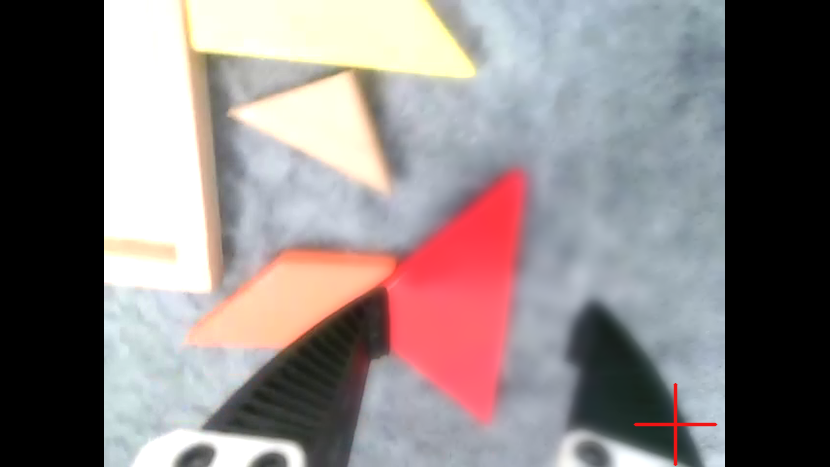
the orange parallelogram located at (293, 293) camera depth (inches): 5.4
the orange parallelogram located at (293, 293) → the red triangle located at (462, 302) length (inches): 2.1
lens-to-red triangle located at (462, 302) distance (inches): 5.5
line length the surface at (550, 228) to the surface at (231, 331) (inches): 4.3
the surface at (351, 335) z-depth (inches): 4.1
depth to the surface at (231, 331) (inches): 5.7
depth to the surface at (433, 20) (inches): 4.0
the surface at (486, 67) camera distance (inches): 4.6
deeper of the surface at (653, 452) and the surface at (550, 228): surface at (550, 228)
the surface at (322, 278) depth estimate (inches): 5.3
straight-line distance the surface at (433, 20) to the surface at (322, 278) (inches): 3.1
